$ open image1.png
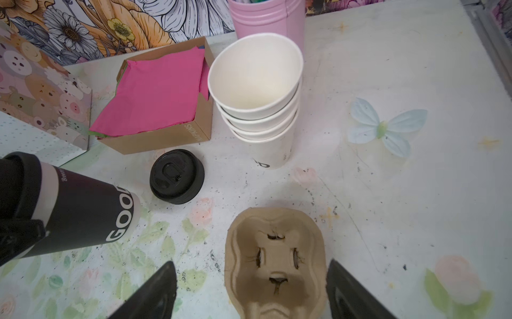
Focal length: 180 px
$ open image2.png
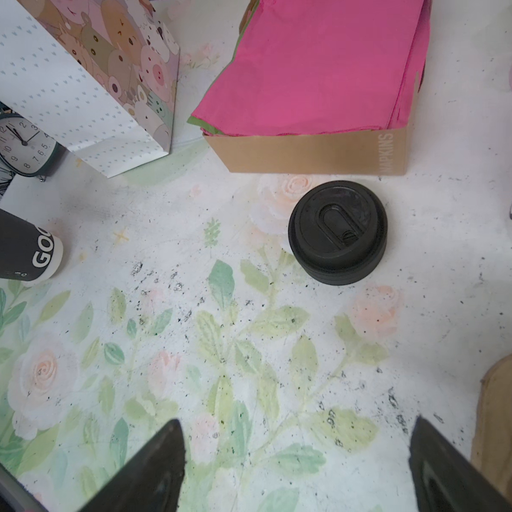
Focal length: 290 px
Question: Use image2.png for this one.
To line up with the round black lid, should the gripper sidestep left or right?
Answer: Right

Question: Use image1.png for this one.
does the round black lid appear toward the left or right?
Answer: Left

